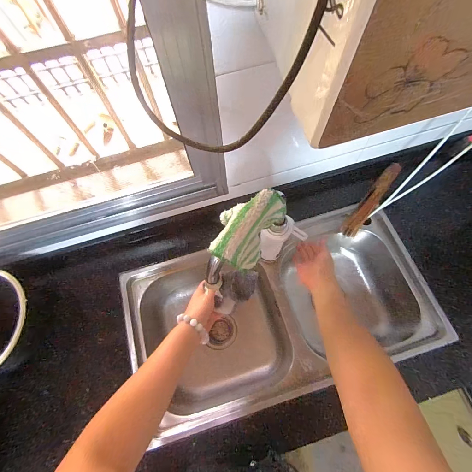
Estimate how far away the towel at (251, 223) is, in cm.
41.5
